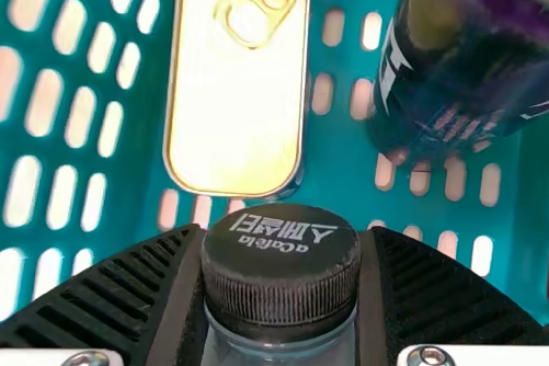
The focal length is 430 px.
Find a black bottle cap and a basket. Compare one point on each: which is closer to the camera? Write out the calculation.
Black bottle cap: pixel (279, 263), depth ≈ 9.9 cm
Basket: pixel (68, 20), depth ≈ 16.3 cm
Compare the depths: 9.9 < 16.3
Closer: black bottle cap
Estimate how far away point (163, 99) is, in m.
0.223
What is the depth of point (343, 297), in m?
0.100
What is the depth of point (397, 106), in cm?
14.6
